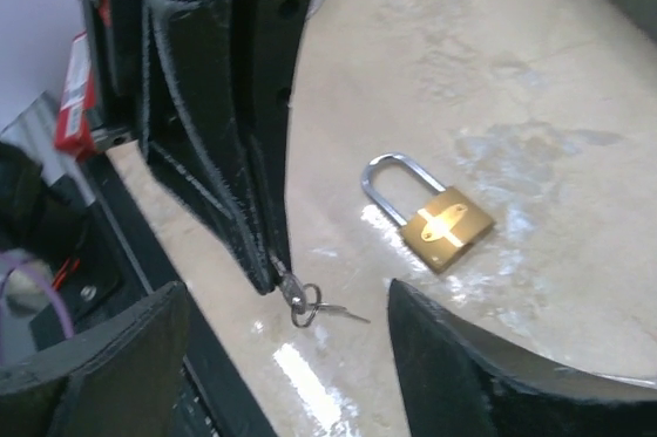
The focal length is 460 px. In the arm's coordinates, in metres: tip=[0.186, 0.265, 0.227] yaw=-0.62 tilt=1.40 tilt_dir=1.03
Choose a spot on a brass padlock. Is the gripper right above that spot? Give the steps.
Brass padlock: pixel (452, 223)
Where the gripper would land: (409, 397)
Gap right in the picture ≈ 0.050 m
Gap up in the picture ≈ 0.118 m
Picture right, in the arm's axes = (cos(yaw), sin(yaw)) = (cos(-0.62), sin(-0.62)) = (0.814, -0.581)
Picture up, in the arm's axes = (-sin(yaw), cos(yaw)) = (0.581, 0.814)
Move = gap right × picture right + gap up × picture up = 0.050 × (0.814, -0.581) + 0.118 × (0.581, 0.814) = (0.109, 0.067) m
New position = tip + move = (0.186, 0.265) + (0.109, 0.067) = (0.295, 0.332) m
Length of the move = √(0.109² + 0.067²) = 0.128 m
Lined up (within 0.02 m)? 0.128 ≥ 0.02, so no
